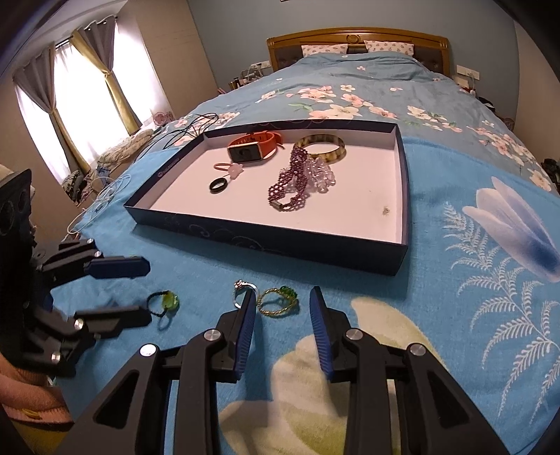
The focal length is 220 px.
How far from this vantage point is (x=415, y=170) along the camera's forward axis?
0.592ft

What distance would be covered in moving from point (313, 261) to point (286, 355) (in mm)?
65

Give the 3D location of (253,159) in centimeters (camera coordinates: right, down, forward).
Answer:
(-3.4, -10.1, 24.9)

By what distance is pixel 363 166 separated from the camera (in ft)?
0.667

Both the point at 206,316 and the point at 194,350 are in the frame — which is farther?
the point at 206,316

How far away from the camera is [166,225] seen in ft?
0.648

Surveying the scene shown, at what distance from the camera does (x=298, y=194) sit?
185 millimetres

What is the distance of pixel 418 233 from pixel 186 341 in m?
0.186

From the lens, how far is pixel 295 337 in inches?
4.56

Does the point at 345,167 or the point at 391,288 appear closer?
the point at 391,288

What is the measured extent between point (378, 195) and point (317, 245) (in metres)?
0.088

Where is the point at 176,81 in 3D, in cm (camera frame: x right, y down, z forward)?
(-120.4, -185.3, 173.4)

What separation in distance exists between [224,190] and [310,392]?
0.682 ft

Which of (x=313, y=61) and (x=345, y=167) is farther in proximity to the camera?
(x=313, y=61)

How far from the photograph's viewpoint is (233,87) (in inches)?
76.51

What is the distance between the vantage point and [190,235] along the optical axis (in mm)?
190

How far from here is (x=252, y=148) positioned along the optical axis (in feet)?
0.781
